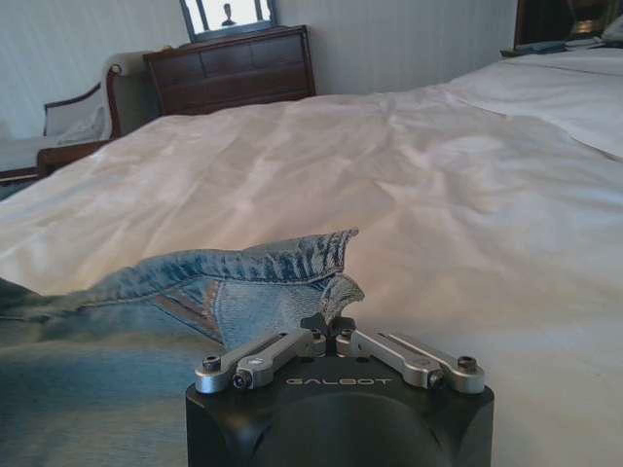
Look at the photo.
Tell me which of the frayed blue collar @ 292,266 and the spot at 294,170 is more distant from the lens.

the spot at 294,170

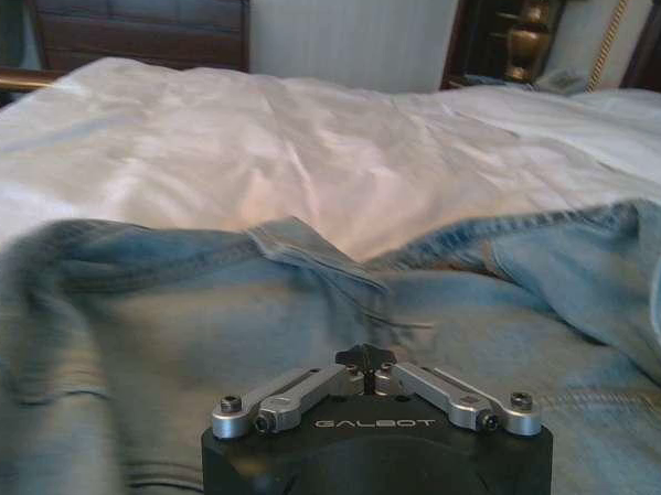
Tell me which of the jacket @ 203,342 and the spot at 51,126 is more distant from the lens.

the spot at 51,126

